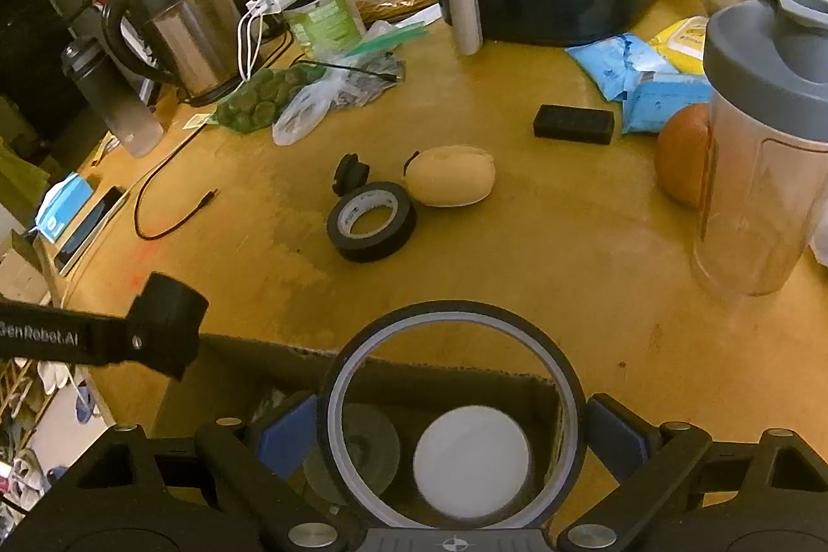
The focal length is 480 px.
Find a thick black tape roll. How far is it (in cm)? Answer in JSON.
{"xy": [377, 244], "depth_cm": 35.7}
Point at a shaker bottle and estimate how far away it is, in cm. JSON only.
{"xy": [88, 64], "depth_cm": 48.9}
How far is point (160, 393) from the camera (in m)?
0.352
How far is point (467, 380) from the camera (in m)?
0.220
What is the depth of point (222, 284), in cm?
40.5
